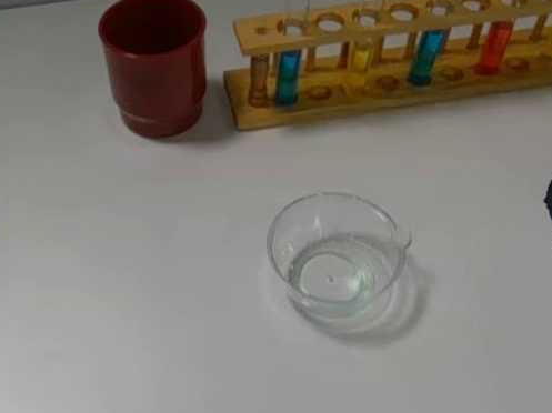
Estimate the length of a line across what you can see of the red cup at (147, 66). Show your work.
Actual size ≈ 7.2 cm
Endpoints: (109, 75), (202, 54)
Size in the image = √((202 − 109)² + (75 − 54)²) = 95 px
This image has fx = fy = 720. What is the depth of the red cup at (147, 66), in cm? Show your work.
Distance from the camera = focal length × actual size ÷ size in the image = 720 × 7.2 ÷ 95 = 54.6 cm
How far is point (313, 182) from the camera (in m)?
0.55
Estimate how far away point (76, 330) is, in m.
0.47
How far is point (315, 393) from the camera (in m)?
0.44
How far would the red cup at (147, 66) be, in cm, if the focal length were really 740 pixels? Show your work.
Distance from the camera = focal length × actual size ÷ size in the image = 740 × 7.2 ÷ 95 = 56.1 cm
